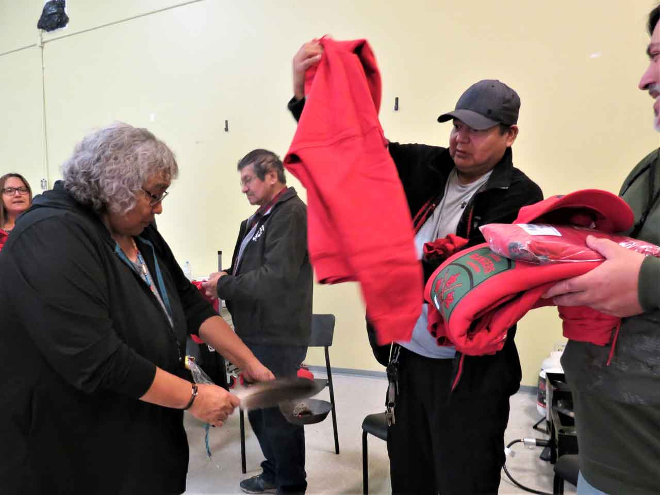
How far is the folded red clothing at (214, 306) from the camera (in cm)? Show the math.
Edges: (204, 279), (203, 343)
Physical size ≈ 37.7 cm
Size in pixels = sqrt((204 - 203)^2 + (343 - 279)^2) = 64 px
Focal length ≈ 440 px
Depth = focal length * physical size / size in pixels = 440 * 37.7 / 64 = 259.2 cm
